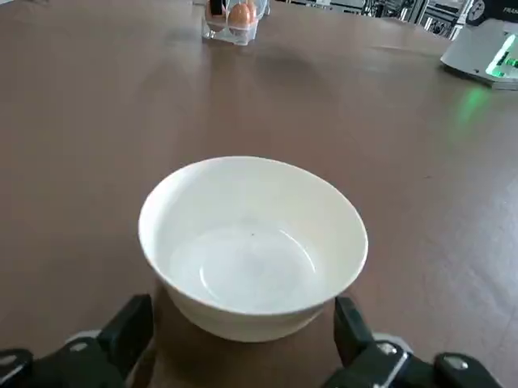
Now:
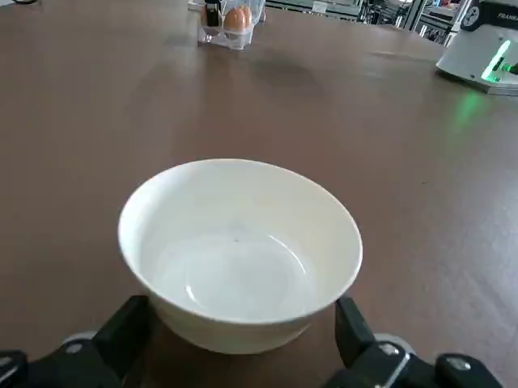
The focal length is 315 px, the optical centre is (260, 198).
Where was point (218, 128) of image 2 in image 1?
[225, 124]
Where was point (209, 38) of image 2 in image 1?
[213, 34]
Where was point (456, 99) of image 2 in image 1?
[460, 94]
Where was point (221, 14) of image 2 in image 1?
[225, 10]
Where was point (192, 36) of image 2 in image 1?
[196, 32]
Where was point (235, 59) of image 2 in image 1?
[239, 55]
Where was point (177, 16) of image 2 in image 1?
[182, 11]
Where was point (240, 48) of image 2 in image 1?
[245, 43]
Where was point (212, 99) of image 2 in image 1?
[218, 96]
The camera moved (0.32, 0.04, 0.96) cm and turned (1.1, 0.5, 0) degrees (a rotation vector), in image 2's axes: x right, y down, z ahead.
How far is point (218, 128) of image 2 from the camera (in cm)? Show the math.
In image 1: (225, 124)
Lens distortion: small
Corrected for the turn = (225, 124) rotated by (-1.1, -0.5, 0) degrees = (222, 130)
Parallax in x = 222 - 218 = 4 px, too small to triangulate
Depth by eye ≈ 34.4 cm
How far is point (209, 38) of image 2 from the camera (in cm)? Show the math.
In image 1: (213, 34)
Lens distortion: small
Corrected for the turn = (213, 34) rotated by (-1.1, -0.5, 0) degrees = (211, 41)
Parallax in y = 41 - 38 = 3 px, too small to triangulate
Depth by eye ≈ 62.0 cm
